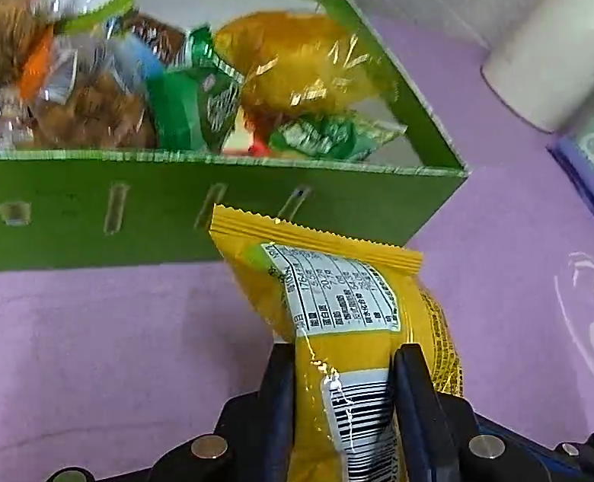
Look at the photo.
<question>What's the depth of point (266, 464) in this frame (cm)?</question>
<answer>7.6</answer>
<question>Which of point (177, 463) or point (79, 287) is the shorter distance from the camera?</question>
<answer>point (177, 463)</answer>
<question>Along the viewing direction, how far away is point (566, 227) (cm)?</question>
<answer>39.2</answer>
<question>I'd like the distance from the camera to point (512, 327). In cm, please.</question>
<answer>27.8</answer>
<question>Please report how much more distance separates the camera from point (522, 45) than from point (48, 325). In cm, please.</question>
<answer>29.8</answer>
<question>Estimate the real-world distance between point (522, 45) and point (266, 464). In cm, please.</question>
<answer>54.3</answer>
